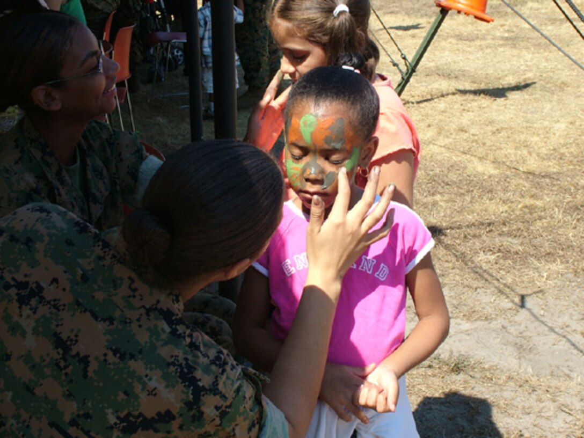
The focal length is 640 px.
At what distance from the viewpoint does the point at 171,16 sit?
966 cm

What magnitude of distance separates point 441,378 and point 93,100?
214 centimetres

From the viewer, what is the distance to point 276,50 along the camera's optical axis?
27.9 ft

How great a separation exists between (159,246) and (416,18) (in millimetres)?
13564

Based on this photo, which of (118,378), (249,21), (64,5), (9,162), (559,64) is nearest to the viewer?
(118,378)

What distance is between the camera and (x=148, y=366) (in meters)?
1.25

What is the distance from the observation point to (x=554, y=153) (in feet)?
21.0

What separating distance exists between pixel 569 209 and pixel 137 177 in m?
4.09

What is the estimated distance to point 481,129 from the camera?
7.21m

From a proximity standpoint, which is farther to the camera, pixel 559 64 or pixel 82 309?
pixel 559 64

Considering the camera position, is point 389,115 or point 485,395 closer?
point 389,115

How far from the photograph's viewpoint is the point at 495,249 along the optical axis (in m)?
4.46

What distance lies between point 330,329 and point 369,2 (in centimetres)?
143

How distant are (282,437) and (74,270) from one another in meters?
0.57

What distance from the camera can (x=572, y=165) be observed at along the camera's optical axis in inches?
238

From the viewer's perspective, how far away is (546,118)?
24.7 feet

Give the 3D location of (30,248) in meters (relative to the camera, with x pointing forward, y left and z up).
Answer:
(1.30, 0.53, -0.06)

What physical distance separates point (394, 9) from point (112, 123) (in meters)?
9.97

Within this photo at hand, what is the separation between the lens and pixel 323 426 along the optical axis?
1.69 metres

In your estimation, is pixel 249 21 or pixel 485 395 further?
pixel 249 21

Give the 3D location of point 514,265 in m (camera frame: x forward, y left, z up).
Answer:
(4.25, -1.49, -0.31)

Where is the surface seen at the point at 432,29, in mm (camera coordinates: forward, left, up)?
(7055, -1554, 2095)

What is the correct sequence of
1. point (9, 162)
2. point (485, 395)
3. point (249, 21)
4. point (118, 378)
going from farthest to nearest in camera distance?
point (249, 21) > point (485, 395) > point (9, 162) > point (118, 378)
